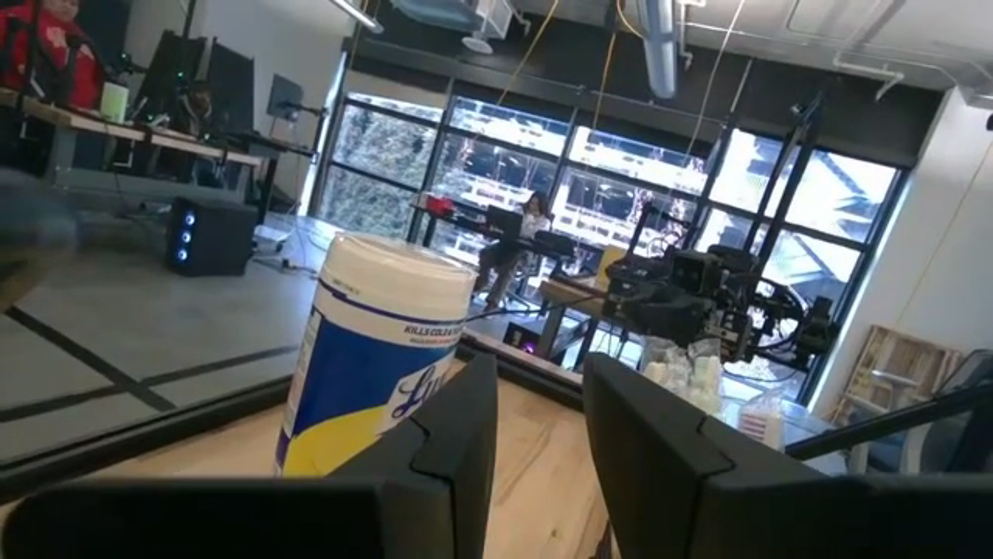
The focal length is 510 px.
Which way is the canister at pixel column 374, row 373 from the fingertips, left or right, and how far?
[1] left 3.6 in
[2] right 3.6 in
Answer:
[1]
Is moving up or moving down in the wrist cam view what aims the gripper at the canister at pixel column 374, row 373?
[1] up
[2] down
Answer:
[2]
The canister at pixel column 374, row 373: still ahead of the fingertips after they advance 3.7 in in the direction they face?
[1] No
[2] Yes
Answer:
[2]
